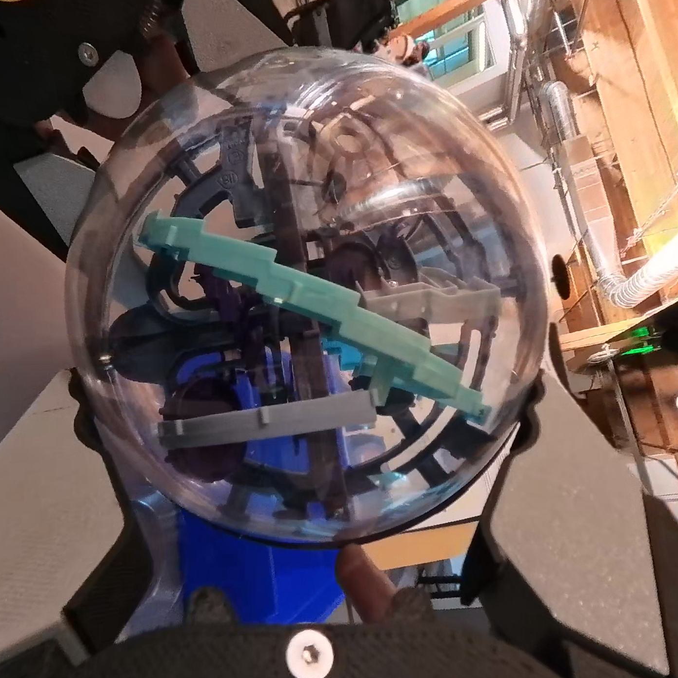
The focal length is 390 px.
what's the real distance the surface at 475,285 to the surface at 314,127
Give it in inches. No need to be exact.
Looks like 2 inches.
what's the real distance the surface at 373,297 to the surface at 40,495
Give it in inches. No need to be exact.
Looks like 3 inches.
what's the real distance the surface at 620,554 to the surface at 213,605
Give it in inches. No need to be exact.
Looks like 3 inches.
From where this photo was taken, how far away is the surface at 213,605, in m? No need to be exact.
It's 0.05 meters away.
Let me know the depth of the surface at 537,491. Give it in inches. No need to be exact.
It's roughly 3 inches from the lens.
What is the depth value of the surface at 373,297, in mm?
Maybe 101 millimeters.
